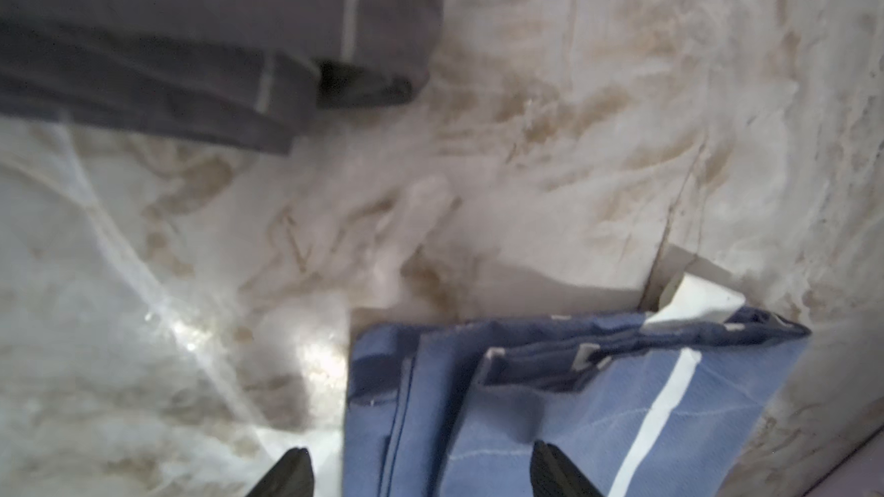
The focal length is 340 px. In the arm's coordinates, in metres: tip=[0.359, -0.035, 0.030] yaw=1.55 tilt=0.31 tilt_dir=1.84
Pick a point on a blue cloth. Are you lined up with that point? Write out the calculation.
Blue cloth: pixel (450, 408)
Where the gripper would land: (415, 428)
Offset right in the picture ≈ 0.011 m
Offset up in the picture ≈ 0.004 m
Picture right, in the arm's axes = (cos(yaw), sin(yaw)) = (cos(1.55), sin(1.55)) = (0.021, 1.000)
Picture up, in the arm's axes = (-sin(yaw), cos(yaw)) = (-1.000, 0.021)
Move = offset right × picture right + offset up × picture up = 0.011 × (0.021, 1.000) + 0.004 × (-1.000, 0.021) = (-0.004, 0.011) m
Goal = tip + move = (0.359, -0.035) + (-0.004, 0.011) = (0.355, -0.024) m
Distance to move = √((-0.004)² + 0.011²) = 0.012 m
Lined up (within 0.02 m)? 0.012 < 0.02, so yes
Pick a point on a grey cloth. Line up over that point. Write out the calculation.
Grey cloth: pixel (99, 66)
Where the gripper would land: (415, 428)
Offset right in the picture ≈ -0.051 m
Offset up in the picture ≈ 0.089 m
Picture right, in the arm's axes = (cos(yaw), sin(yaw)) = (cos(1.55), sin(1.55)) = (0.021, 1.000)
Picture up, in the arm's axes = (-sin(yaw), cos(yaw)) = (-1.000, 0.021)
Move = offset right × picture right + offset up × picture up = -0.051 × (0.021, 1.000) + 0.089 × (-1.000, 0.021) = (-0.090, -0.049) m
Goal = tip + move = (0.359, -0.035) + (-0.090, -0.049) = (0.269, -0.084) m
Distance to move = √((-0.090)² + (-0.049)²) = 0.102 m
Lined up already (within 0.02 m)? 0.102 ≥ 0.02, so no
